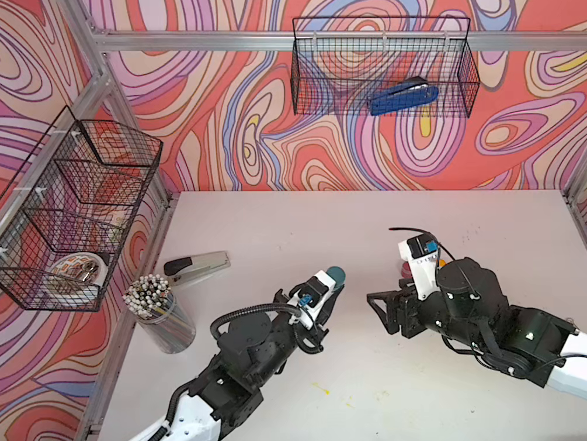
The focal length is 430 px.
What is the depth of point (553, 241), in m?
1.12
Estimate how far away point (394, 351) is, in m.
0.93
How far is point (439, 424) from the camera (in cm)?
83.9
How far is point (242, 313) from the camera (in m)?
0.50
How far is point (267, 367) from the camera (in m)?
0.62
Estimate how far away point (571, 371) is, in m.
0.48
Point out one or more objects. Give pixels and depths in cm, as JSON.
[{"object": "grey stapler", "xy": [205, 264], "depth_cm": 104.9}]
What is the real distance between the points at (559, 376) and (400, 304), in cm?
21.9
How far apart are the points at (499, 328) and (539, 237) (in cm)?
68.7
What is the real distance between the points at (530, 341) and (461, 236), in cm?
64.2
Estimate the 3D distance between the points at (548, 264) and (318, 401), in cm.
65.6
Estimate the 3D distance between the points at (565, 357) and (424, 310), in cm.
19.4
